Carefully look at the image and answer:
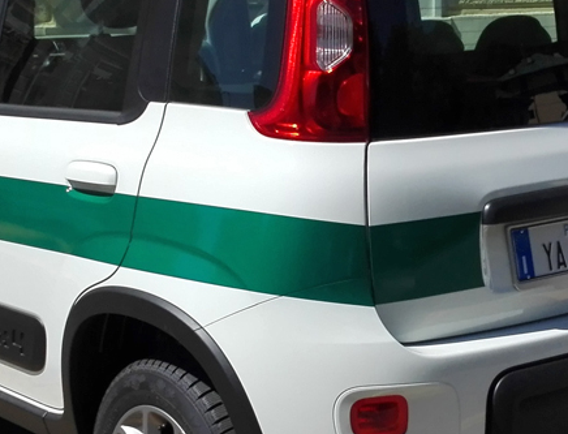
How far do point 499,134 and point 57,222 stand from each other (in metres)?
1.12

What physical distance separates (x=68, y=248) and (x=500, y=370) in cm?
112

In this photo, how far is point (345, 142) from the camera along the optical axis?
282cm

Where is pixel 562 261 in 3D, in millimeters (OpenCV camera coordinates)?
(630, 100, 3058)

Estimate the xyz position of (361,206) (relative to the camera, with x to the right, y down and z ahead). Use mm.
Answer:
(161, -22, 2787)

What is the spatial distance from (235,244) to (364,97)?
0.42 metres

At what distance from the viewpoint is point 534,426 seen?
296cm

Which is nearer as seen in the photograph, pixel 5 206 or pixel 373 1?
pixel 373 1

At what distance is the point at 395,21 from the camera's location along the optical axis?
2.92m

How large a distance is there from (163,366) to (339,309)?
0.53m

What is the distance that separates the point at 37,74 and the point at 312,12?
1.01 metres

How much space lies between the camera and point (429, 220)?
2.85 metres

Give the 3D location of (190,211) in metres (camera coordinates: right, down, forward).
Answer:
(-0.21, -0.01, 2.97)

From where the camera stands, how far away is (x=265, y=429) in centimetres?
287

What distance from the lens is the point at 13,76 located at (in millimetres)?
3645

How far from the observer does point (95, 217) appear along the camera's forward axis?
10.6 ft

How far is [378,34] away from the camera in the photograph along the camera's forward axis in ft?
9.49

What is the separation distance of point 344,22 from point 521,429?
3.16ft

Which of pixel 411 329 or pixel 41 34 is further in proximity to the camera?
pixel 41 34

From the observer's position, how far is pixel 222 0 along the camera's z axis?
10.1 feet
